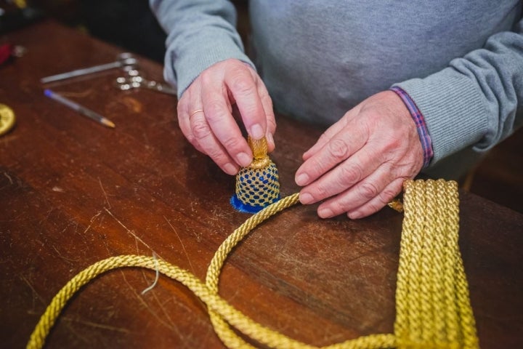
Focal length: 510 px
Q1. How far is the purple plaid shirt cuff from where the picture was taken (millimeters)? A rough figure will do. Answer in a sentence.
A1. The depth is 545 millimetres.

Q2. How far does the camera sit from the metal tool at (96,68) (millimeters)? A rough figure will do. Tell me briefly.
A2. Estimated at 815 millimetres.

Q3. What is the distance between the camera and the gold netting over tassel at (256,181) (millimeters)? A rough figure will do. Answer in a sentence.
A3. The gold netting over tassel at (256,181) sits about 530 millimetres away.

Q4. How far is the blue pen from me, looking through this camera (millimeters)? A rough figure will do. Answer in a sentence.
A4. The blue pen sits about 714 millimetres away.

